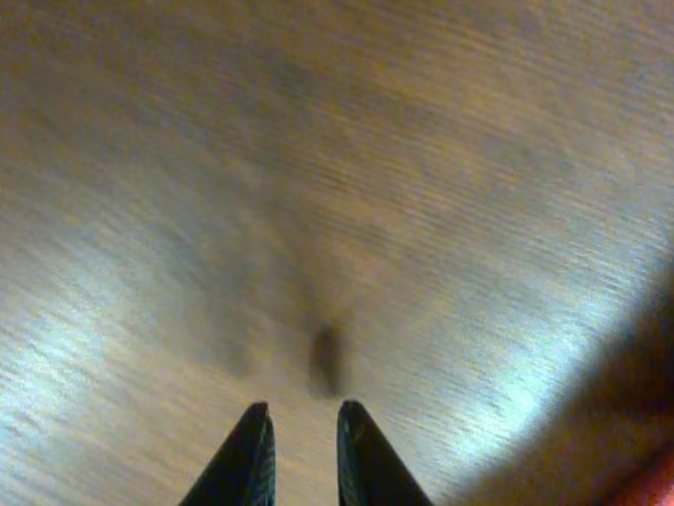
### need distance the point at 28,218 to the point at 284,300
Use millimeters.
53mm

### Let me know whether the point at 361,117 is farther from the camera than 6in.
no

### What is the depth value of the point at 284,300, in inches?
3.8in

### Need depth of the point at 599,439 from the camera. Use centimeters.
9.9cm

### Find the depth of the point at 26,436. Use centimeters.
12.1cm

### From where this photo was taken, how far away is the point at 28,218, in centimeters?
9.8cm

